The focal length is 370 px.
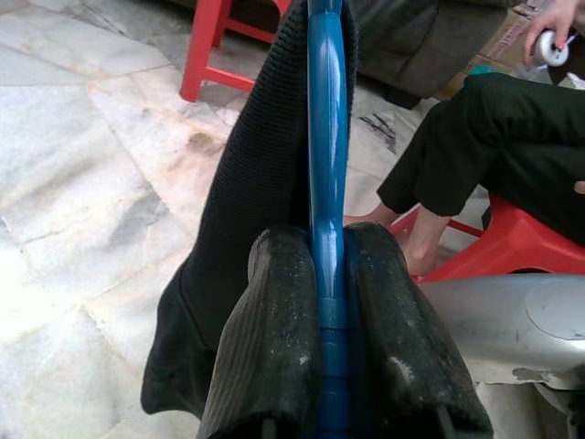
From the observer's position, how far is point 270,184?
4.21 inches

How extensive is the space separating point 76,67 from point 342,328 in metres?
1.335

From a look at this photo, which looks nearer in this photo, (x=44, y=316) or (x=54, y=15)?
(x=44, y=316)

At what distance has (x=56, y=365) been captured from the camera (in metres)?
0.690

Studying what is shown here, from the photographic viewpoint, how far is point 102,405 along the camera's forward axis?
26.99 inches

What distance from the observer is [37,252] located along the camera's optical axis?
0.789 meters

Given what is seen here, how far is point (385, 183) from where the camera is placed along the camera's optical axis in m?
0.935

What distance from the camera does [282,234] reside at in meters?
0.082

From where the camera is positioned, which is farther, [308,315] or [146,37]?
[146,37]

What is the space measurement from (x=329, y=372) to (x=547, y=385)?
294mm

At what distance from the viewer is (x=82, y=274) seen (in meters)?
0.797

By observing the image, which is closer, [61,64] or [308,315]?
[308,315]

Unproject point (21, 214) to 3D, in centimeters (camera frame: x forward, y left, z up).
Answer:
(82.0, 62.4, 1.3)

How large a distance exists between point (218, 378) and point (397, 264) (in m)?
0.040

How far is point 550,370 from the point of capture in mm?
267

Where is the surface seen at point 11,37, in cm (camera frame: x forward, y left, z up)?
(109.1, 85.8, 54.6)

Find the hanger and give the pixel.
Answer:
(327,136)

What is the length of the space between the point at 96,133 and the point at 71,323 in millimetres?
531
